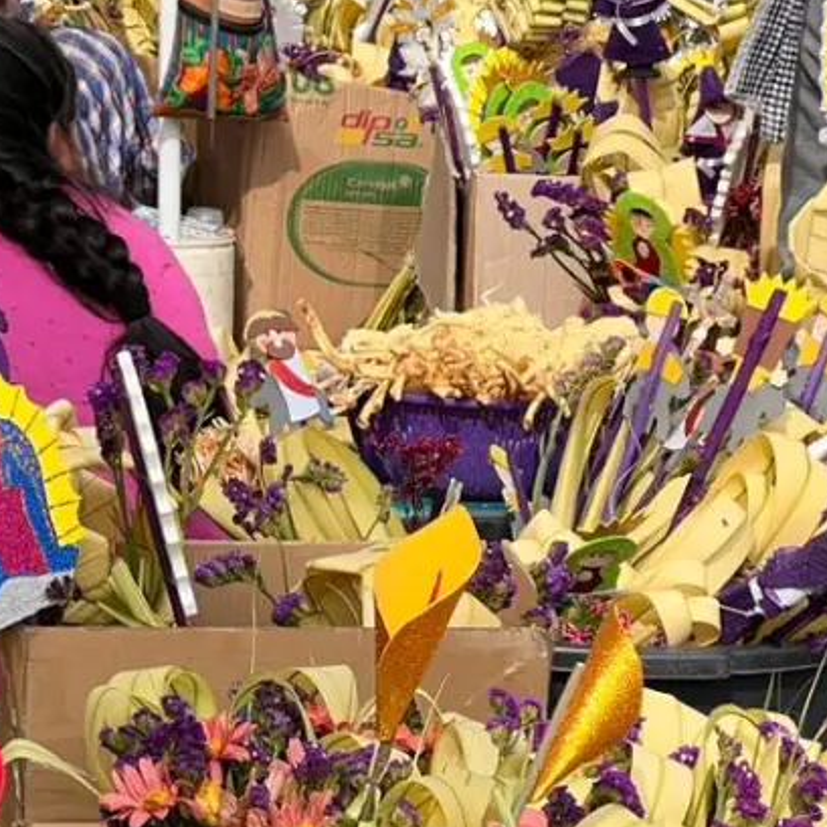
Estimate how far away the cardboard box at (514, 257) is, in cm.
574.6
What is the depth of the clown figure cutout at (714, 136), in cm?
535.5
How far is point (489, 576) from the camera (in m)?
3.45
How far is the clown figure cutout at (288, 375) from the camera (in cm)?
388.9
